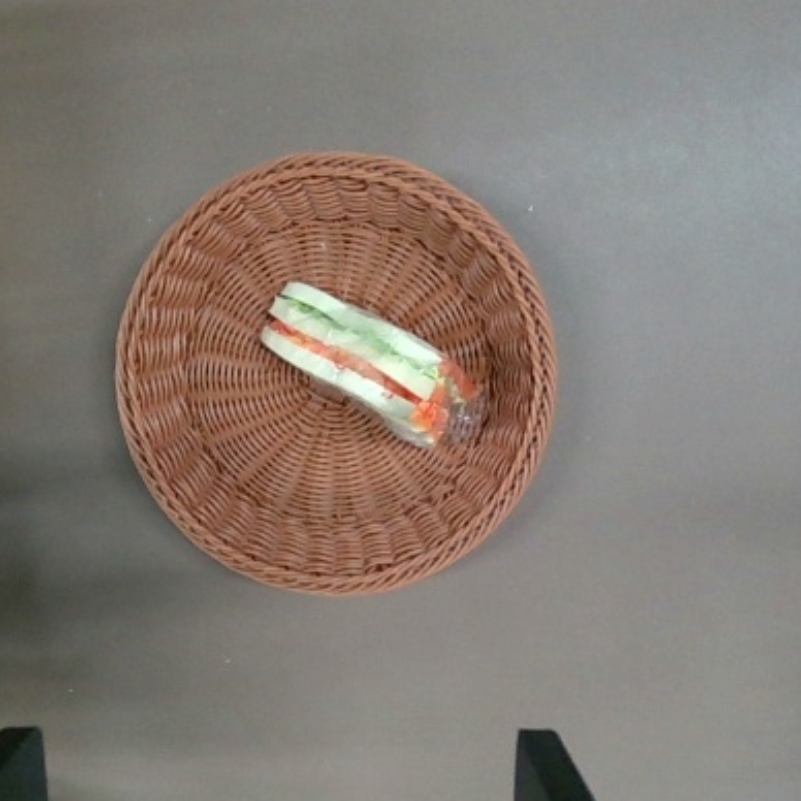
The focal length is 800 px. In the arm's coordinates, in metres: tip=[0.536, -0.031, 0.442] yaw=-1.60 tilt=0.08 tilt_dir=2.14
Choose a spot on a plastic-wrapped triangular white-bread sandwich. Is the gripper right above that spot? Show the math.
Plastic-wrapped triangular white-bread sandwich: at (337, 341)
Going straight down, the gripper lands at: (364, 433)
Error right in the image ≈ -0.014 m
Error up in the image ≈ 0.069 m
Image right, in the arm's axes = (cos(yaw), sin(yaw)) = (cos(-1.60), sin(-1.60)) = (-0.029, -1.000)
Image up, in the arm's axes = (-sin(yaw), cos(yaw)) = (1.000, -0.029)
Move = error right * image right + error up * image up = -0.014 * (-0.029, -1.000) + 0.069 * (1.000, -0.029) = (0.069, 0.012) m
Goal = tip + move = (0.536, -0.031) + (0.069, 0.012) = (0.605, -0.019) m
Distance to move = sqrt(0.069^2 + 0.012^2) = 0.070 m
Lined up (within 0.02 m)? 0.070 >= 0.02, so no
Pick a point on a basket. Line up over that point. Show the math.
Basket: at (273, 473)
Going straight down, the gripper lands at: (364, 433)
Error right in the image ≈ -0.067 m
Error up in the image ≈ -0.029 m
Image right, in the arm's axes = (cos(yaw), sin(yaw)) = (cos(-1.60), sin(-1.60)) = (-0.029, -1.000)
Image up, in the arm's axes = (-sin(yaw), cos(yaw)) = (1.000, -0.029)
Move = error right * image right + error up * image up = -0.067 * (-0.029, -1.000) + (-0.029) * (1.000, -0.029) = (-0.027, 0.068) m
Goal = tip + move = (0.536, -0.031) + (-0.027, 0.068) = (0.509, 0.037) m
Distance to move = sqrt((-0.027)^2 + 0.068^2) = 0.073 m
Already lined up (within 0.02 m)? 0.073 >= 0.02, so no
